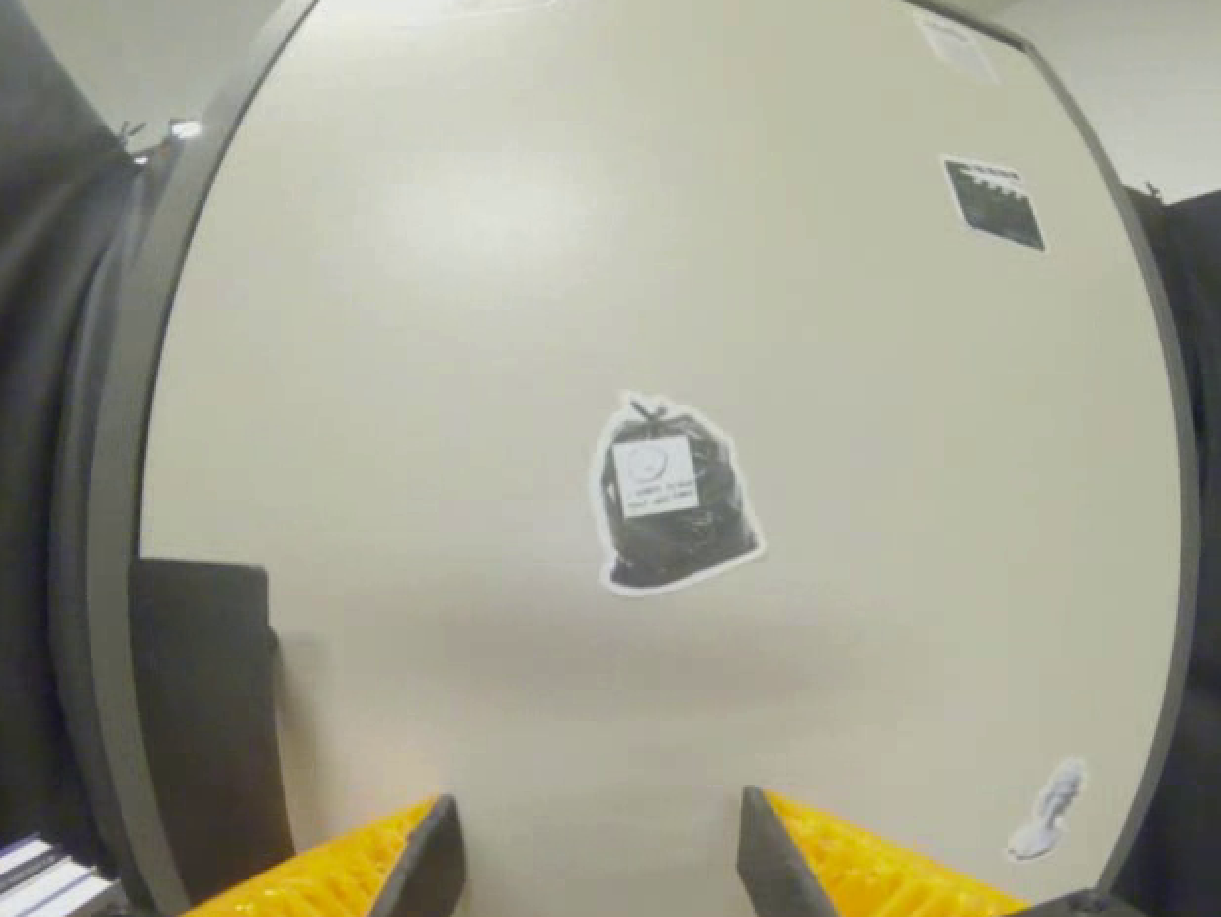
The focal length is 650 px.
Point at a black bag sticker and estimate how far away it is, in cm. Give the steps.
Location: (670, 489)
Opposite edges: (597, 508), (735, 465)
Span in pixels = √((735 - 597)² + (508 - 465)²) = 145 px
True span ≈ 3.8 cm
Depth = focal length × true span / span in pixels = 650 × 3.8 / 145 = 17.0 cm
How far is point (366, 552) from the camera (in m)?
0.154
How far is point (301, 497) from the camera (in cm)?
15.2
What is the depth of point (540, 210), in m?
0.162
